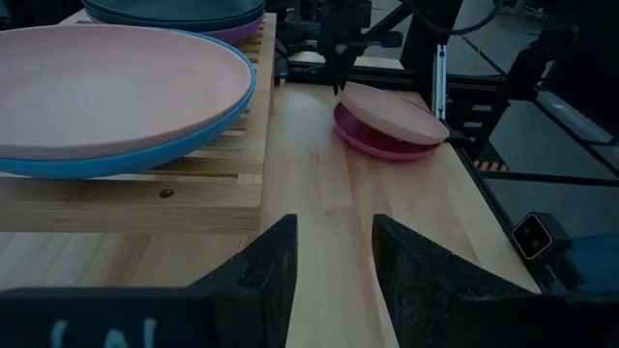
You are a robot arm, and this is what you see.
Does the hand's line of travel pass the magenta plate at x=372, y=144 at a distance of 5 cm or less?
A. Yes B. No
Answer: B.
Question for the scene: gripper goes 80 cm ahead in its facing direction — is the magenta plate still beyond it?
A. No B. Yes
Answer: A.
